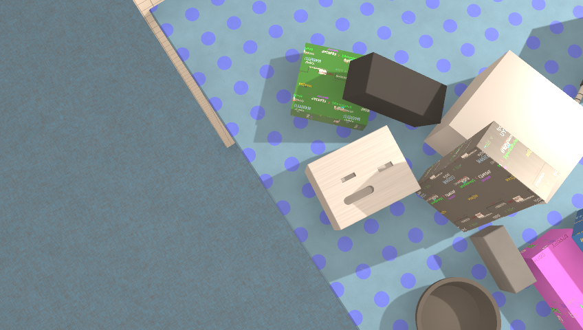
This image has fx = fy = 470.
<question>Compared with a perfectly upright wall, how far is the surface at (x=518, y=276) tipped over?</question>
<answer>90 deg</answer>
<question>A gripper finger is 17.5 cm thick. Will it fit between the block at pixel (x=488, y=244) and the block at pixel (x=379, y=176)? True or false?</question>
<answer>False</answer>
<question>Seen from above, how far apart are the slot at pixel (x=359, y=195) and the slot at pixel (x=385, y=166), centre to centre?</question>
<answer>4.1 cm</answer>
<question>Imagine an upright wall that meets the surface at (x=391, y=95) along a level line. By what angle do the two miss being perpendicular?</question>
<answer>27 deg</answer>
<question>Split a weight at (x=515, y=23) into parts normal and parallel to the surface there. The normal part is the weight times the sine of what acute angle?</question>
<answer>90 deg</answer>
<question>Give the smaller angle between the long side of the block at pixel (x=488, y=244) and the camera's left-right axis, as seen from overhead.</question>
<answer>62 deg</answer>
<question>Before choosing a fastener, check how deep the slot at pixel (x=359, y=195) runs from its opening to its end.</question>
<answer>1.2 cm</answer>
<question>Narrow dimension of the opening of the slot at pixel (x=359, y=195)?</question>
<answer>0.8 cm</answer>
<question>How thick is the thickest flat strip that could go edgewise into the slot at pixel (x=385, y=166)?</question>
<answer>0.5 cm</answer>
